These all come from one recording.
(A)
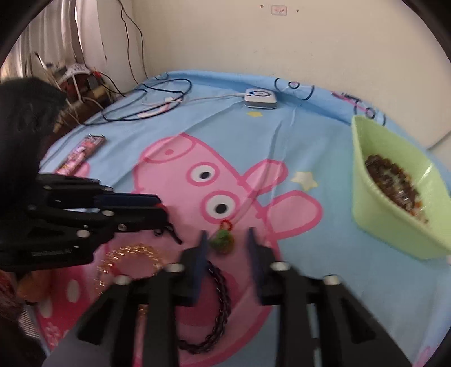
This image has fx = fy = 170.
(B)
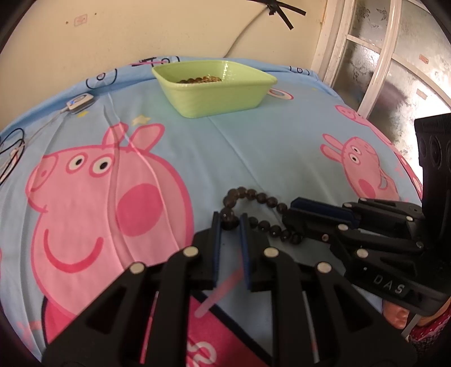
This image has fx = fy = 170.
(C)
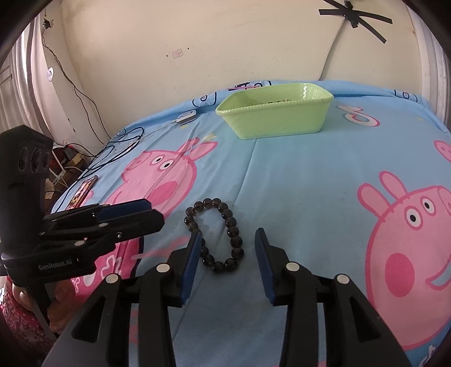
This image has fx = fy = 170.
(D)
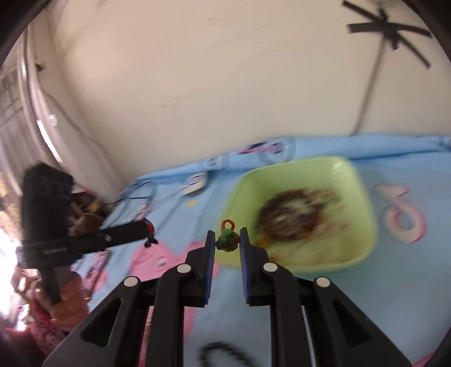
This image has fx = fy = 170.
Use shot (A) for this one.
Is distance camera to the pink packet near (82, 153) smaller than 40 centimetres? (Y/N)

Y

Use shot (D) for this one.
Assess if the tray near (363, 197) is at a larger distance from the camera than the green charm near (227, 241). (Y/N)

Y

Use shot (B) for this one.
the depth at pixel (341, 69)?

46.7 centimetres

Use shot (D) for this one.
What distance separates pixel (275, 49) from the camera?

22.0 centimetres

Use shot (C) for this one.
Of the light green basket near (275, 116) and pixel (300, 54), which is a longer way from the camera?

pixel (300, 54)

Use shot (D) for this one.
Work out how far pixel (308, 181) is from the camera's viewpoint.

24.9 centimetres

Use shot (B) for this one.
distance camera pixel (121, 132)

19.0 centimetres

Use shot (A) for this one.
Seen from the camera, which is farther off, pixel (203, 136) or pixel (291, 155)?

pixel (203, 136)

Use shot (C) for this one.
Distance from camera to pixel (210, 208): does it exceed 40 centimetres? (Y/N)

N

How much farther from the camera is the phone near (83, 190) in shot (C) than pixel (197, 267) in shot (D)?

24.5 centimetres

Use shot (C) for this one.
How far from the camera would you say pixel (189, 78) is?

43.8 centimetres

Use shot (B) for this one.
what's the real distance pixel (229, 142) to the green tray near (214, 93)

6.6 centimetres

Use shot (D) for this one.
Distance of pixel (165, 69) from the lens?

31.9 centimetres

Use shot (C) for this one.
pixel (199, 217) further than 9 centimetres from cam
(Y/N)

Y

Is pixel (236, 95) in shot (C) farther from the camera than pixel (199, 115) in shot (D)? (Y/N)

N

